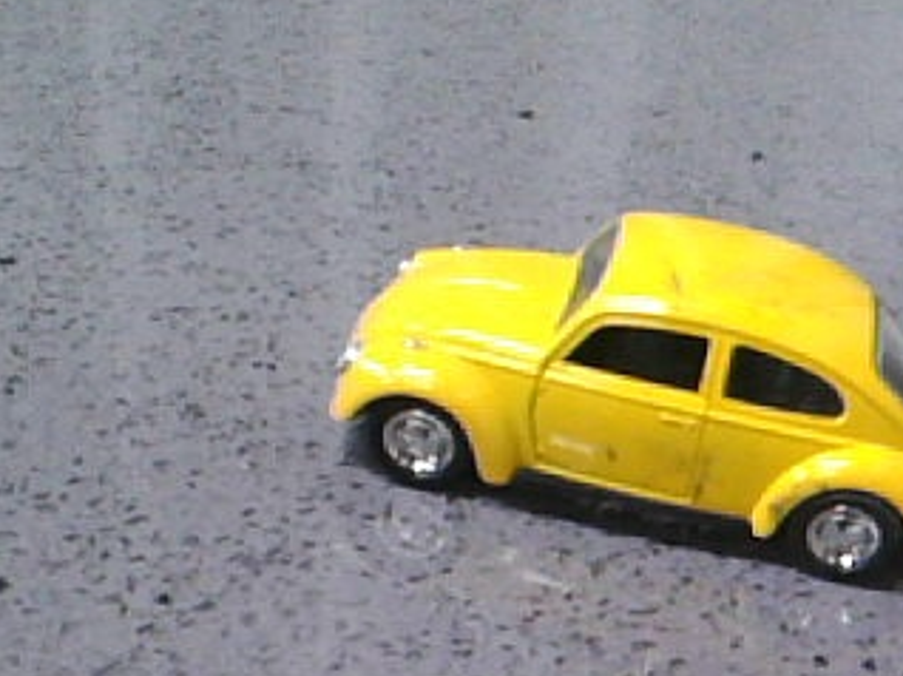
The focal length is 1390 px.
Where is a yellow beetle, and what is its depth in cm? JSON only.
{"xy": [702, 364], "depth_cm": 20.4}
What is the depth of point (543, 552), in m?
0.216
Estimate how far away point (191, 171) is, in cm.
29.7
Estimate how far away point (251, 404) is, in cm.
23.4
